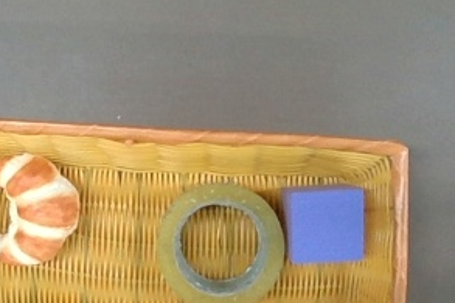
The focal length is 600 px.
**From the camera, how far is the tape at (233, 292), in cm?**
Approx. 52 cm.

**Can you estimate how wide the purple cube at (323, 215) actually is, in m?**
Approx. 0.07 m.

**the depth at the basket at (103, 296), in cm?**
Approx. 57 cm.

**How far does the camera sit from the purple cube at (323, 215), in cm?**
Approx. 50 cm.

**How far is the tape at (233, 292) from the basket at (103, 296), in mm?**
Approx. 131 mm.

